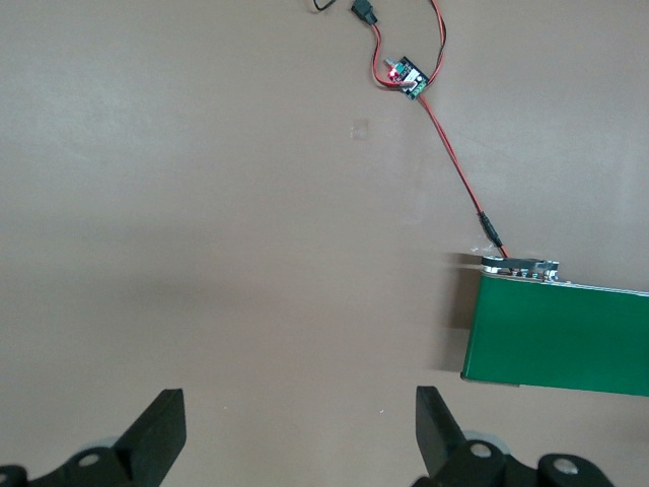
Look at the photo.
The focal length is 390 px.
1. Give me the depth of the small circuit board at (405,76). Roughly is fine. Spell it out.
five hundred thirty-five millimetres
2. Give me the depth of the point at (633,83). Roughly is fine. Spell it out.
five hundred fifty-three millimetres
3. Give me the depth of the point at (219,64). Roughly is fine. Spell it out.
five hundred thirty-five millimetres
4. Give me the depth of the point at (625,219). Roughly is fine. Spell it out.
five hundred eighty-seven millimetres
